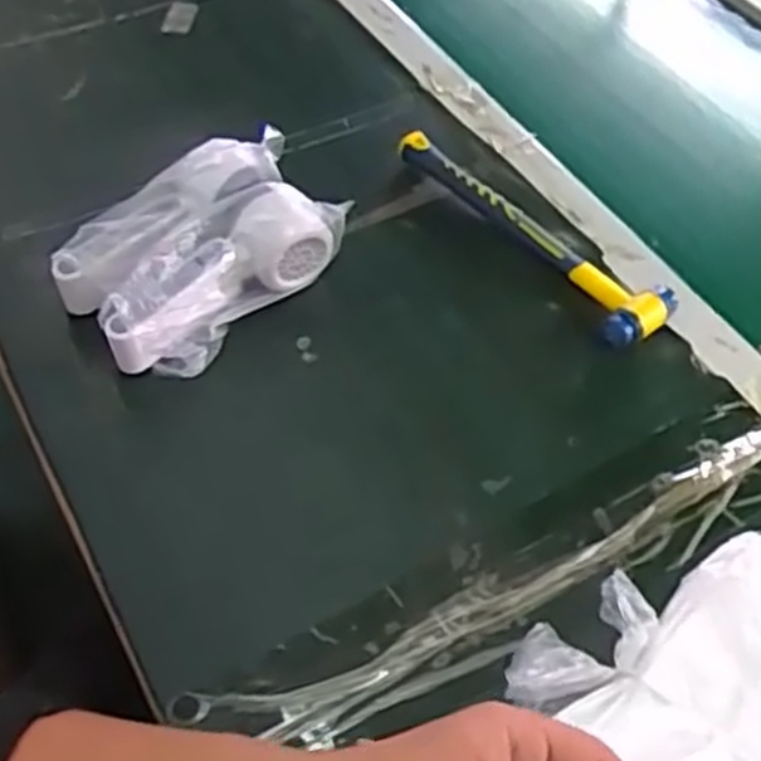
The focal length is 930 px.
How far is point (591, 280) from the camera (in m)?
0.671
